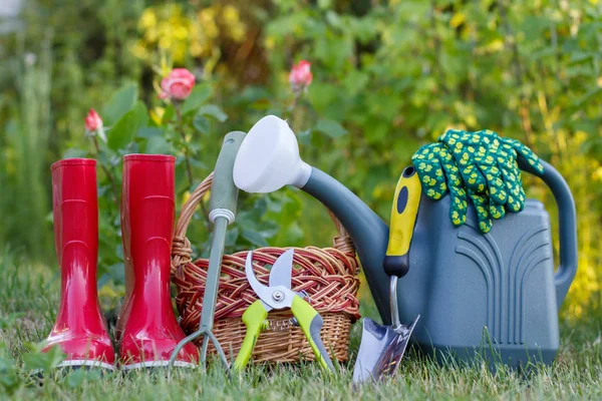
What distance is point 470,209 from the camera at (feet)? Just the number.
5.3
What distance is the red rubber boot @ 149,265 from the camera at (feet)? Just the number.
5.2
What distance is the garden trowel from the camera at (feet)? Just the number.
5.3
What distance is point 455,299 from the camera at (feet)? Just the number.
5.3
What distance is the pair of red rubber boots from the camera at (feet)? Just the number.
5.2
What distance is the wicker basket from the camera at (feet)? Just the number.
5.2
